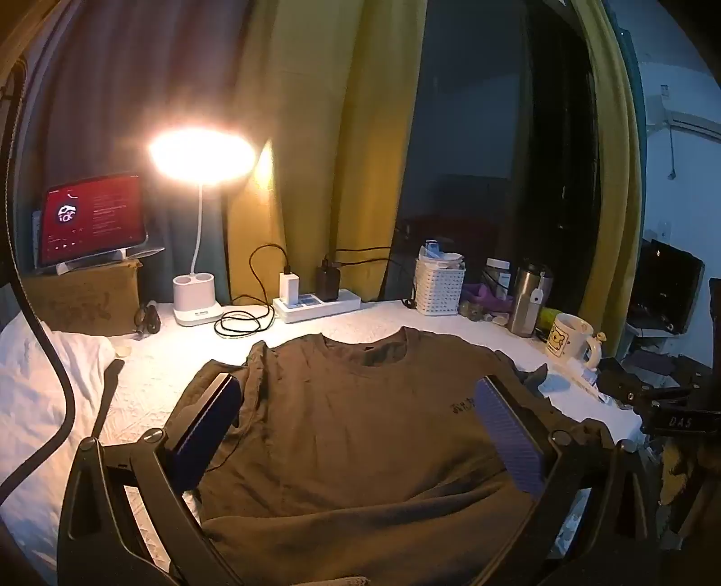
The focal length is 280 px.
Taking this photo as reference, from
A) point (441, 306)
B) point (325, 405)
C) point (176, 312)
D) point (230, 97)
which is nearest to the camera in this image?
point (325, 405)

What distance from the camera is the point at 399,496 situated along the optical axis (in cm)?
21.8

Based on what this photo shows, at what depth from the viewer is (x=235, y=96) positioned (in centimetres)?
37.2

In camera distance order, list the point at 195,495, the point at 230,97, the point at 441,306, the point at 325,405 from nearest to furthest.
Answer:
the point at 195,495
the point at 325,405
the point at 230,97
the point at 441,306

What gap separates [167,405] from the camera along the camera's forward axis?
273 mm

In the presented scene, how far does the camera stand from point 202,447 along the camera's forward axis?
6.9 centimetres

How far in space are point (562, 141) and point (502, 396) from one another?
1.269m

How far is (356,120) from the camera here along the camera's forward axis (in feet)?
1.566

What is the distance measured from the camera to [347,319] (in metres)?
0.584

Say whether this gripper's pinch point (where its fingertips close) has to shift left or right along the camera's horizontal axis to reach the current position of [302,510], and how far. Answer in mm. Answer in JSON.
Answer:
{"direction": "left", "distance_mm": 51}

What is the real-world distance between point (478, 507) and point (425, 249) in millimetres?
520

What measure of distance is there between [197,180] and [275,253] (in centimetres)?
21.9

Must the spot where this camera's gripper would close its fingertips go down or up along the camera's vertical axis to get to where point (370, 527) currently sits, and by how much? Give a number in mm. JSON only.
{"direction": "down", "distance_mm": 156}

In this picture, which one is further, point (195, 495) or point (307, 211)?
point (307, 211)

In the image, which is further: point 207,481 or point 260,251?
point 260,251

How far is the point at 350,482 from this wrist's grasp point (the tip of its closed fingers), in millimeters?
179

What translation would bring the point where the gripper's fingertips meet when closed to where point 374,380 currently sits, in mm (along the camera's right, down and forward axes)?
(23, 85, 266)

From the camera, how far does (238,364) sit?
38.7 centimetres

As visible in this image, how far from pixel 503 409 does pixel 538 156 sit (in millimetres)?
1312

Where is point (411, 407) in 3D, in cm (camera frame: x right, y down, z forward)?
(7.0, 14.5, 34.5)

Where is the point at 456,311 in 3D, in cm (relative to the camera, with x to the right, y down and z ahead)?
(23.9, 3.0, 65.2)

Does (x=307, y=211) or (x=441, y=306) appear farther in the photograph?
(x=441, y=306)

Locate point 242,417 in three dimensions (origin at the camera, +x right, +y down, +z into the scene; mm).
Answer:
(-132, 134, 274)

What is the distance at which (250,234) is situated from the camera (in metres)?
0.517

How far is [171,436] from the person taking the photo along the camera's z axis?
0.062m

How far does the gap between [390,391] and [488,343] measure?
27.7cm

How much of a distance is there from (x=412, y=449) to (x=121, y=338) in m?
0.509
